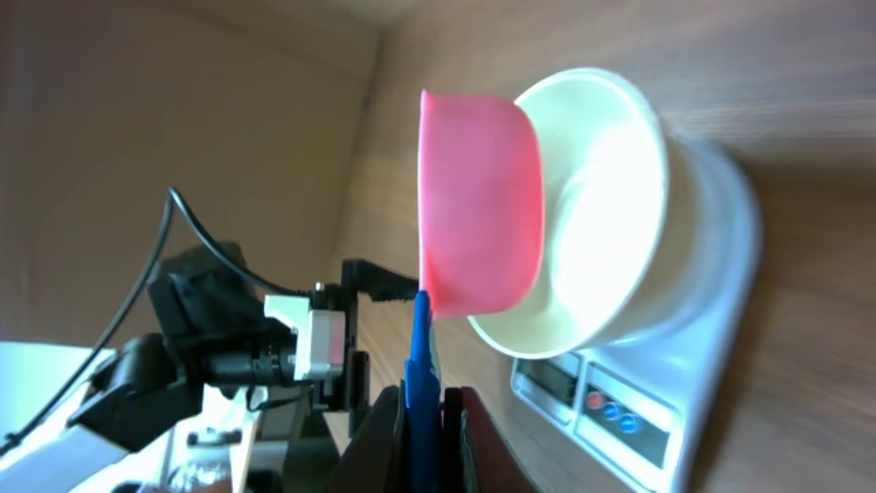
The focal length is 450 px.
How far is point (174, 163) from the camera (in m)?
0.825
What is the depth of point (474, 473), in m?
0.061
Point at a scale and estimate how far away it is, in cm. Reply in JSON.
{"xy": [622, 392], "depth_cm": 28.1}
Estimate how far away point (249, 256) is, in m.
0.924
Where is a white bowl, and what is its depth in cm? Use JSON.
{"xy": [594, 121], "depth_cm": 27.5}
